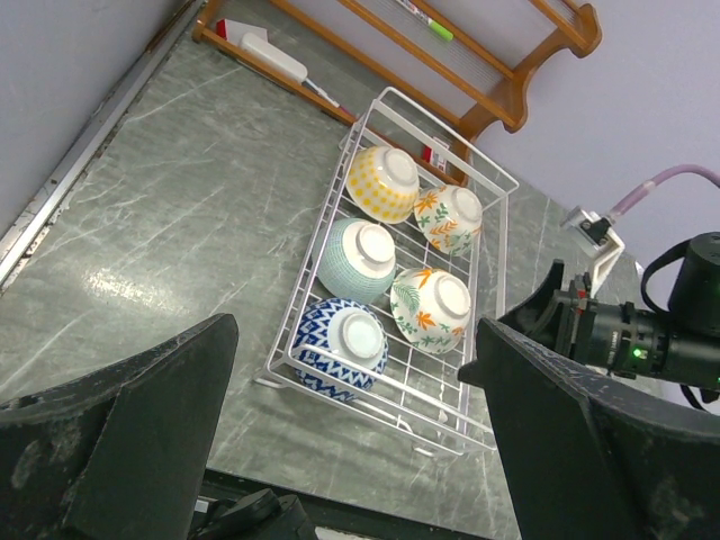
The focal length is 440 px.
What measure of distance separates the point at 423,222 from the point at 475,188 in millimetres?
261

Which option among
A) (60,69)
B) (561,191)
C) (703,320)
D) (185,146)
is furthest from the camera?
(561,191)

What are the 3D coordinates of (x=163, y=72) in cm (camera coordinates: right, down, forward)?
(-25.6, -26.3, 57.3)

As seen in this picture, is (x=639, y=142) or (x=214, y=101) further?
(x=639, y=142)

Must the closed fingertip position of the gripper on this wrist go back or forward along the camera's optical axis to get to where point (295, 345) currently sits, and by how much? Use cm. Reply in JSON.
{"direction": "forward", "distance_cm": 30.6}

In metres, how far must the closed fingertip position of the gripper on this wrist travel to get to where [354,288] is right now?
0.362

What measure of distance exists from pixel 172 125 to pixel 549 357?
1.846 ft

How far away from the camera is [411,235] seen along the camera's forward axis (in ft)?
2.300

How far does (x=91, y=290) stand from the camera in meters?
0.430

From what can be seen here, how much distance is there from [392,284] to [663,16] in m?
0.584

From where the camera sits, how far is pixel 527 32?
0.716 meters

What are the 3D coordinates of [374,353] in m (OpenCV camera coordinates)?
(0.016, 0.083, 0.451)

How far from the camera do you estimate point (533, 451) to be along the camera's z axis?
0.340 feet

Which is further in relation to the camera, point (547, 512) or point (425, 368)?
point (425, 368)

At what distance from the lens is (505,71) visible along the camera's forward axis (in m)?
0.763

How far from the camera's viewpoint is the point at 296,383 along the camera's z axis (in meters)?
0.493

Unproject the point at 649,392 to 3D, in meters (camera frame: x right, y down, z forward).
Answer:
(0.599, 0.245, 0.896)

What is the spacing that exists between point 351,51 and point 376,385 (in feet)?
1.921

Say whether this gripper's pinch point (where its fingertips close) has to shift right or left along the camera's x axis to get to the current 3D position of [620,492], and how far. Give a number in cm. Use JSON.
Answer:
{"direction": "right", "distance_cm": 4.1}

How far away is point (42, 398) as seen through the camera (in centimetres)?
7.7

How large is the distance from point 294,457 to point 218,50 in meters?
0.565

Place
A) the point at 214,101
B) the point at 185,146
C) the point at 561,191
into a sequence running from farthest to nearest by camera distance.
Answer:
the point at 561,191 > the point at 214,101 > the point at 185,146

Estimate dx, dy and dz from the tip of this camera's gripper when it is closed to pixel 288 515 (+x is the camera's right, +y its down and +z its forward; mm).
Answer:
(-52, 158, 169)

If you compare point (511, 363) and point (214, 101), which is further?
point (214, 101)

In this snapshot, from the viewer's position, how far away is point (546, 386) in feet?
0.320

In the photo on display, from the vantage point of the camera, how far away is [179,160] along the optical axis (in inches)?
21.10

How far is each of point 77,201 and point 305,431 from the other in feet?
1.128
